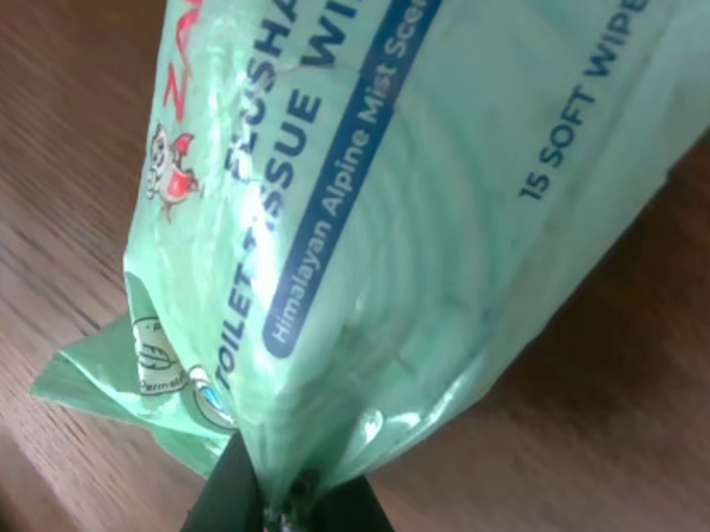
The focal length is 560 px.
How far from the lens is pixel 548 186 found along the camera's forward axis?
76mm

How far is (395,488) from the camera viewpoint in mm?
111

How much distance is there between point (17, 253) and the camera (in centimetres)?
14.4

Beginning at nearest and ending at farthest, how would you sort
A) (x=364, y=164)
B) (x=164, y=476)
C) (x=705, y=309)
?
(x=364, y=164)
(x=705, y=309)
(x=164, y=476)

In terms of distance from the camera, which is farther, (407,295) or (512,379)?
(512,379)

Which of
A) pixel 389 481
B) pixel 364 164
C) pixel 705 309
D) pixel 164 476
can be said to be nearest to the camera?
pixel 364 164

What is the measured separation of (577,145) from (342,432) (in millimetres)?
49

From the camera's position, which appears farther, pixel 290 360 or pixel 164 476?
pixel 164 476

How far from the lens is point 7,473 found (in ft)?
0.51

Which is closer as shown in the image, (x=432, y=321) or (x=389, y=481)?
(x=432, y=321)

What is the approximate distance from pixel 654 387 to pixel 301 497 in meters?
0.06

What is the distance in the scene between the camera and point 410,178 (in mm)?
70

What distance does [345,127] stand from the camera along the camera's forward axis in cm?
6.9

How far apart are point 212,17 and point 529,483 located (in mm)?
93

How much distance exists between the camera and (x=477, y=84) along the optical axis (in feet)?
0.23

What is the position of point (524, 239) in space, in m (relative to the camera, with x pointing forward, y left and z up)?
(0.076, -0.022, 0.004)

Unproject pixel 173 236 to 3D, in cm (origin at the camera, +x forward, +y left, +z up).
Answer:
(8.3, 2.8, 0.5)

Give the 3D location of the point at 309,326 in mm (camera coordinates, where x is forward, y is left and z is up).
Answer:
(72, 6, -8)

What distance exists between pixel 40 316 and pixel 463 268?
12.3cm

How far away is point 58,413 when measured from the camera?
0.14 metres

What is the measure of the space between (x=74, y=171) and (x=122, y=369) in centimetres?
5.5

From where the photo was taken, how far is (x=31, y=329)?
14.5 centimetres
